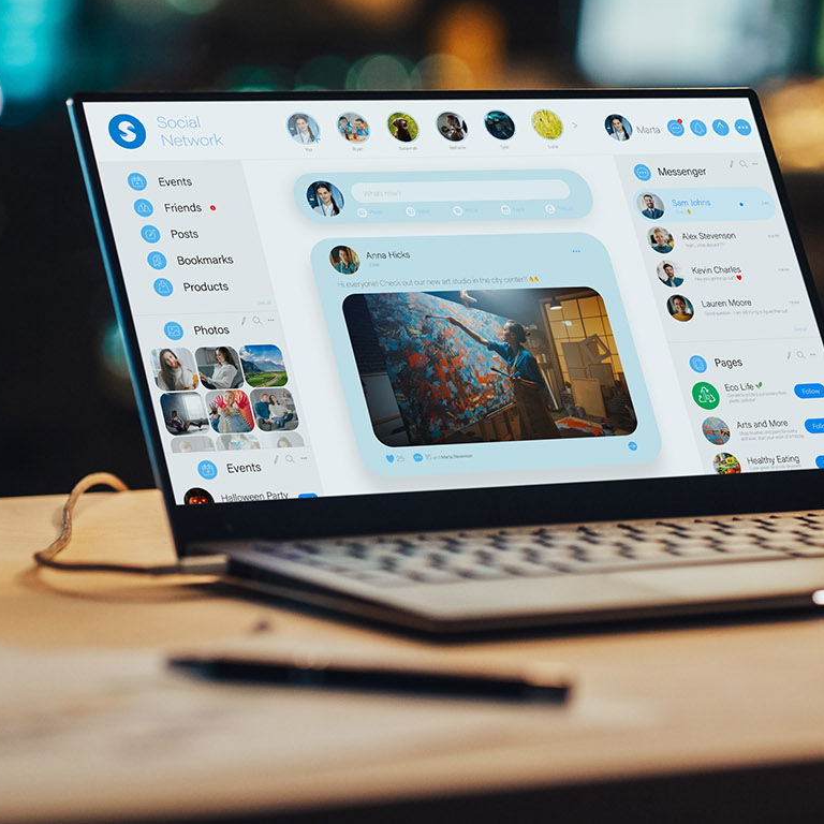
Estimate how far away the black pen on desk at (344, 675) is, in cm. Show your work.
Opposite edges: (166, 663), (570, 690)
Real span ≈ 13.3 cm
Apparent span = √((570 - 166)² + (690 - 663)²) = 405 px
Focal length ≈ 4030 px
Depth = focal length × real span / apparent span = 4030 × 13.3 / 405 = 132.3 cm
